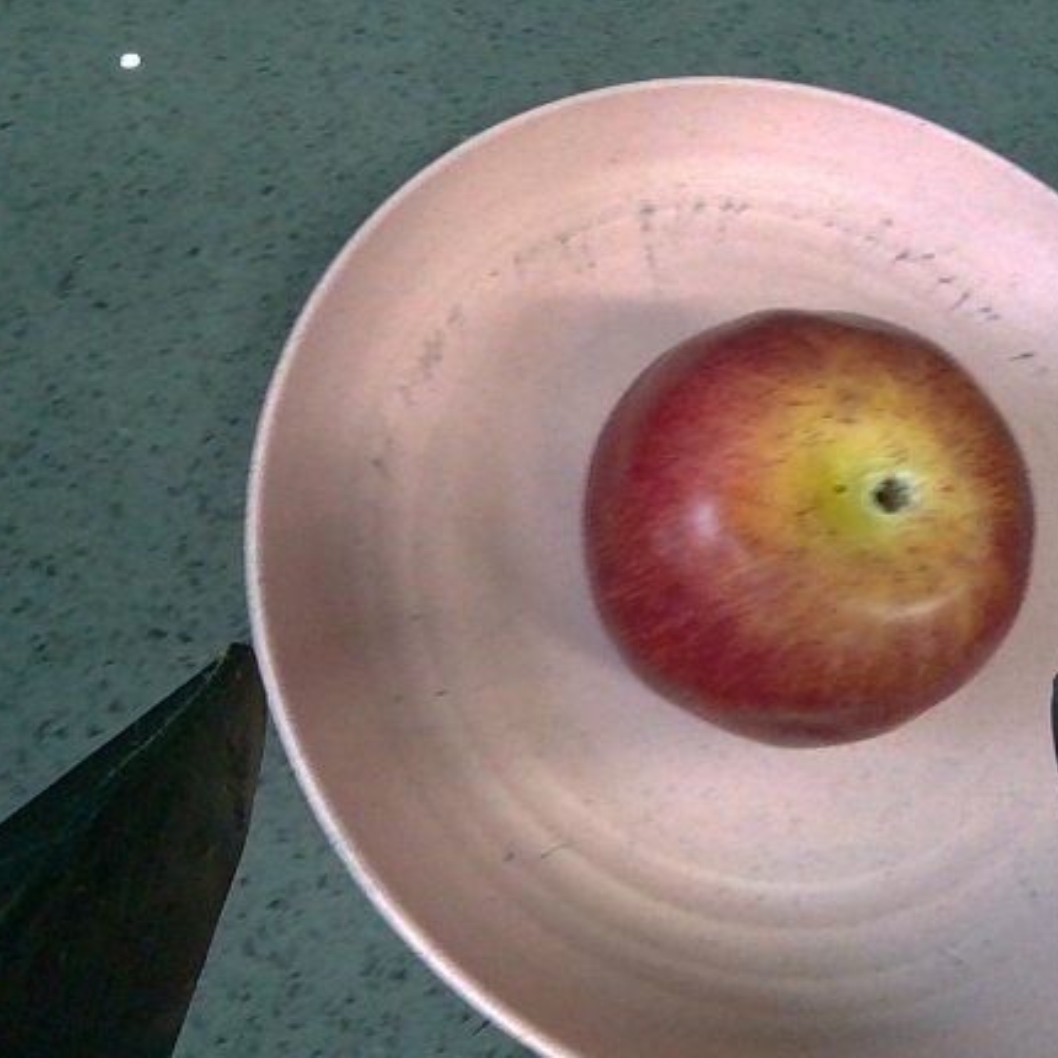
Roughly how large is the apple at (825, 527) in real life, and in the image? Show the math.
True size: about 7.6 cm
Edge pixels: (584, 527), (1032, 527)
Size in pixels = 1032 - 584 = 448 px
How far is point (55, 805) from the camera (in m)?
0.08
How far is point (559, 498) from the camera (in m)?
0.22
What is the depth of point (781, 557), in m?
0.15
